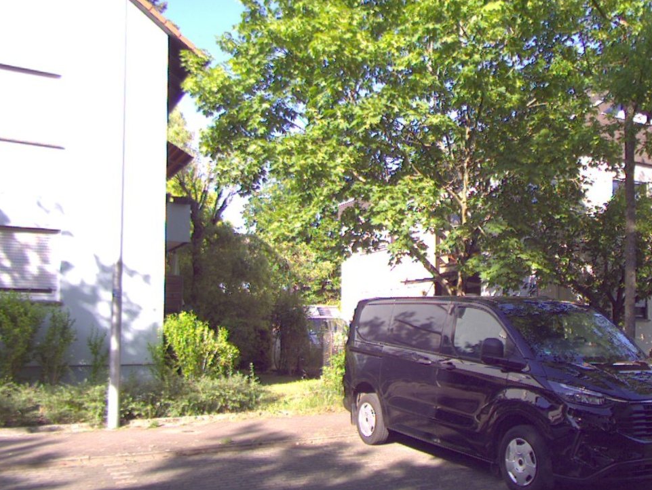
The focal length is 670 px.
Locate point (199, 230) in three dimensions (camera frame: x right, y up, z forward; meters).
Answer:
(-3.59, 0.38, 19.79)

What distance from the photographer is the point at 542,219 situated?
1558 cm

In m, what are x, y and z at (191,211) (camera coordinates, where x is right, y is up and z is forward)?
(-3.95, 0.90, 20.48)

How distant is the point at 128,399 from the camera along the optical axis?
10.1m

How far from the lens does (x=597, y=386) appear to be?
5777 mm

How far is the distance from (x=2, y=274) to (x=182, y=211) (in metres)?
5.54

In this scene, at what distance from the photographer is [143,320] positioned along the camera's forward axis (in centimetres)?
1319

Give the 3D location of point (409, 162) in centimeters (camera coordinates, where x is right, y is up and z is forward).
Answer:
(144, 134, 1146)

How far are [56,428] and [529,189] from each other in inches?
411

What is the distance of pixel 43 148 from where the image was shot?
502 inches

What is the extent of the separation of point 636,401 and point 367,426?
4103 millimetres

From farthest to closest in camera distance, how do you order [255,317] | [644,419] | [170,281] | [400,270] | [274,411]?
1. [400,270]
2. [255,317]
3. [170,281]
4. [274,411]
5. [644,419]

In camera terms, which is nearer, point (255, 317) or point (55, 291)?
point (55, 291)

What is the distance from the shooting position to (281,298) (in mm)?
21600

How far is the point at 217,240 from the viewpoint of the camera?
19650 mm

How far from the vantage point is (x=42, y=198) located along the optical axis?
41.5ft

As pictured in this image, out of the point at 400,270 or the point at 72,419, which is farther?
the point at 400,270

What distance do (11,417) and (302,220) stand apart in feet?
17.1

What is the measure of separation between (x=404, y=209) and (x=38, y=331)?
688 cm

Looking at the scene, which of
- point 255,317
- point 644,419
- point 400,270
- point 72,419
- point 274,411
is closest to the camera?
point 644,419

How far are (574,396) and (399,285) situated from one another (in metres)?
20.2

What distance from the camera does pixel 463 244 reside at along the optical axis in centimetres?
1345

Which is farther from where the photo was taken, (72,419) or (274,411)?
(274,411)
